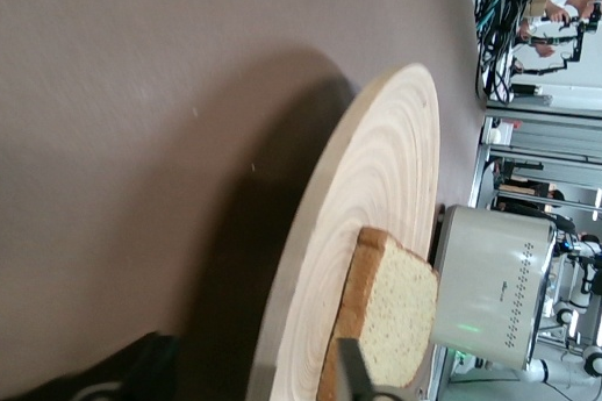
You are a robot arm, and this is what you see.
> Gripper pointing at the bread at (388, 300) with under 3.6 centimetres of offset from its axis? Answer yes or no.
no
> Checking: how far is the bread at (388, 300) from my camera right now? (Unit: centimeters) Roughly is fine.
It's roughly 29 centimetres from the lens.
